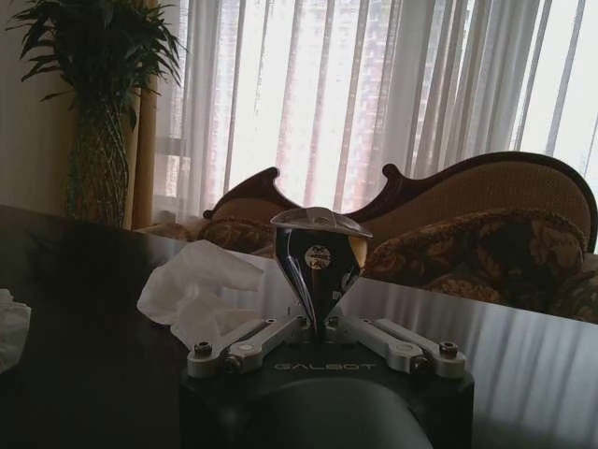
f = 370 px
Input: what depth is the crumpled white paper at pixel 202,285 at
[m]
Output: Estimated at 0.262 meters.
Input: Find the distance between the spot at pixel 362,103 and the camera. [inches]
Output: 84.0 inches from the camera.
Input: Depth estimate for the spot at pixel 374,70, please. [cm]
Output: Roughly 209.3 centimeters.
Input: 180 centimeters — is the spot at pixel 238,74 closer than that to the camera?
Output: No
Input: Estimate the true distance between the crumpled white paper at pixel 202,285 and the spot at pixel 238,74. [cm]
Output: Estimated: 232.7 centimeters.
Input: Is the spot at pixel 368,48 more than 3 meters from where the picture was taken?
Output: No
